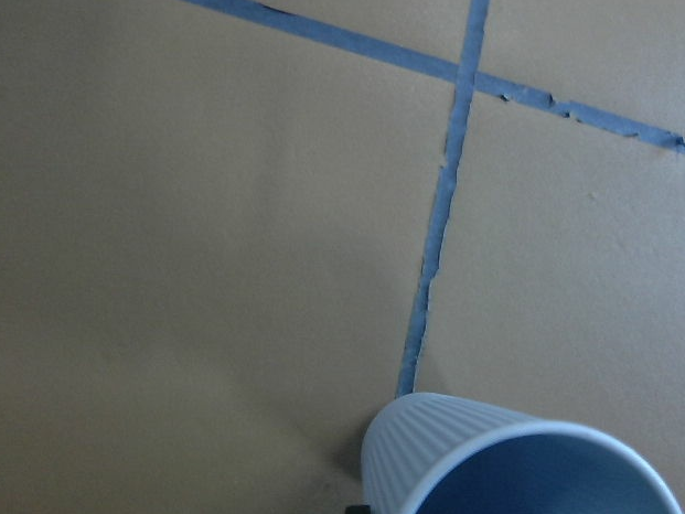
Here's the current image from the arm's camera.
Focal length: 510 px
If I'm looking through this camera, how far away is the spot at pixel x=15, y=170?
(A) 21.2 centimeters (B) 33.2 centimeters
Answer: A
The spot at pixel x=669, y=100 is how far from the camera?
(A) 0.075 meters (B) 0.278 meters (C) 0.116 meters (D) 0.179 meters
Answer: B
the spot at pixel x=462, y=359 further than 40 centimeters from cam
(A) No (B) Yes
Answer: A
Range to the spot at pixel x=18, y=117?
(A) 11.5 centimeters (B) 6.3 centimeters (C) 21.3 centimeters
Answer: C
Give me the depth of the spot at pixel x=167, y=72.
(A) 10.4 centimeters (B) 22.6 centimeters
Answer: B
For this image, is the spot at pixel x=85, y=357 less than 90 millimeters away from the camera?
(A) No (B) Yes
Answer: A
